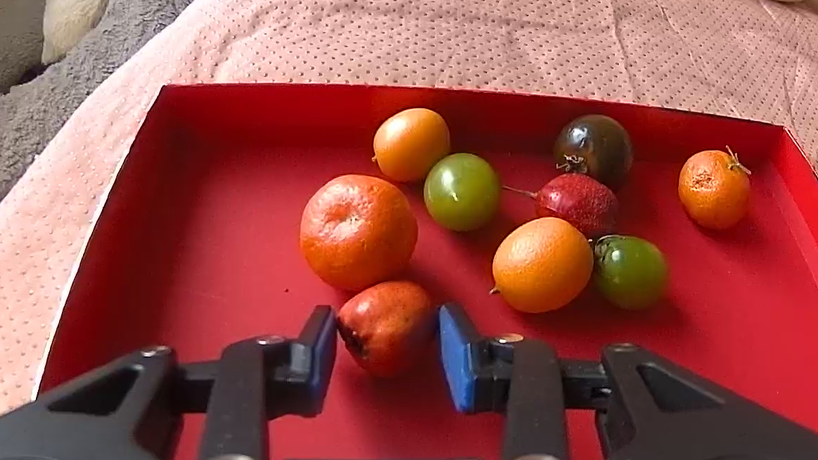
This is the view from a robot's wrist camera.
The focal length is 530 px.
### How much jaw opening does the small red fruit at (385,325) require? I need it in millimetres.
About 31 mm.

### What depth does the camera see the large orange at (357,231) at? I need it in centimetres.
17.0 cm or so.

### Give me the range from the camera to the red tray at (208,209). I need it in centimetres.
The red tray at (208,209) sits about 21.2 cm away.

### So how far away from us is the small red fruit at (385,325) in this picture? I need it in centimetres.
Maybe 15.3 cm.

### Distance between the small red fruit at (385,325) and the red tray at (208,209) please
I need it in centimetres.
Around 10.0 cm.

